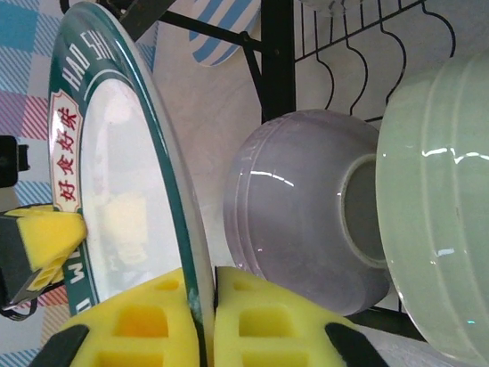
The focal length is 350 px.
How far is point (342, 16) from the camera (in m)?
0.352
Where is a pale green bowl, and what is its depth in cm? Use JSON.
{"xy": [432, 158], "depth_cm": 14.0}
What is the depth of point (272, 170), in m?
0.225
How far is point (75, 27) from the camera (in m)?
0.143
